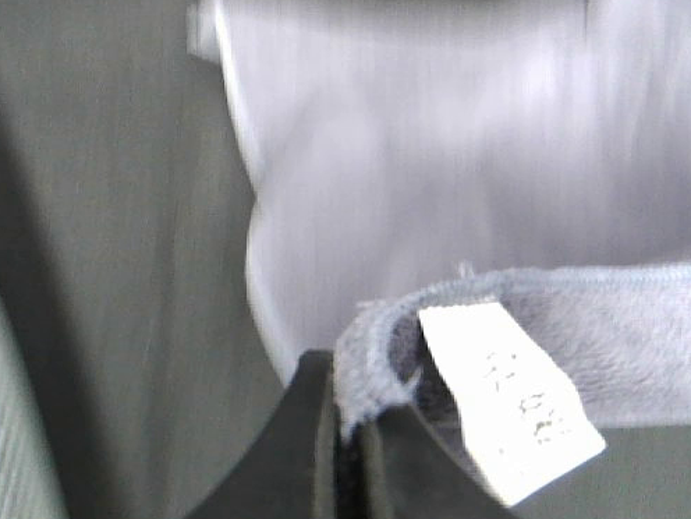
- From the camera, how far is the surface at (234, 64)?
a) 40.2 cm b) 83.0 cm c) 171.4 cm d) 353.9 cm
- a) 40.2 cm
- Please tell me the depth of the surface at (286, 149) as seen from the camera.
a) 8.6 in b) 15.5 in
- b) 15.5 in
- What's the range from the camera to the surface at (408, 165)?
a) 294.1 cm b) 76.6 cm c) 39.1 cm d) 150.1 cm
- c) 39.1 cm
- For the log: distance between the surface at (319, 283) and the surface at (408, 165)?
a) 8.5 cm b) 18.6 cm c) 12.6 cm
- a) 8.5 cm
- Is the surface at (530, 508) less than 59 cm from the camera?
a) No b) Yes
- b) Yes
